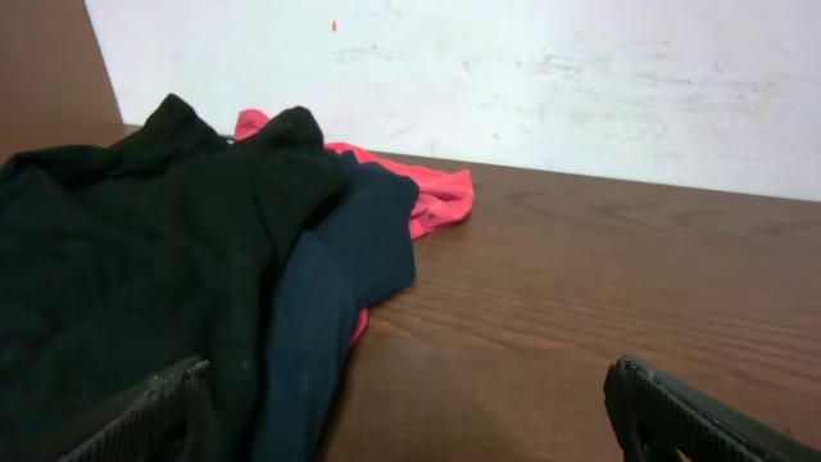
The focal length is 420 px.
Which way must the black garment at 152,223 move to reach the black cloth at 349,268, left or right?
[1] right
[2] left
1
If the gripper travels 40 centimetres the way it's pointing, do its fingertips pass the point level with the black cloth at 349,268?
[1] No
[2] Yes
2
